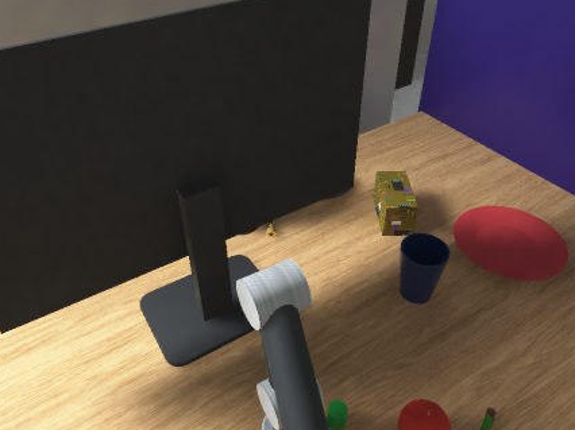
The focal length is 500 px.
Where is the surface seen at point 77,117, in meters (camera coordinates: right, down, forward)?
(-0.240, -0.111, 0.562)

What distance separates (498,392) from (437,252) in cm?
23.5

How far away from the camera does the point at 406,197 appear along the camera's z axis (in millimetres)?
1005

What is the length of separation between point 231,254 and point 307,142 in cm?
31.5

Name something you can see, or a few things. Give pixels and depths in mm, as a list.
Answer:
- cup (417, 275): 842 mm
- box (394, 204): 990 mm
- monitor (135, 151): 628 mm

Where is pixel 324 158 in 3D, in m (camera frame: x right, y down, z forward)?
(0.062, -0.095, 0.831)

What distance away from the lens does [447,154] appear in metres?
1.255

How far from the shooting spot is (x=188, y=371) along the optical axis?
798 mm

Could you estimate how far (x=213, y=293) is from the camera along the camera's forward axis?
2.714 feet

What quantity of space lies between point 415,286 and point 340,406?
0.251 m

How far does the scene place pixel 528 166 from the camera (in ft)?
3.931

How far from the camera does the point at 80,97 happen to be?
0.550m

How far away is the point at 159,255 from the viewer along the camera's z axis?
0.751 m

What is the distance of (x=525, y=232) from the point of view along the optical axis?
40.57 inches
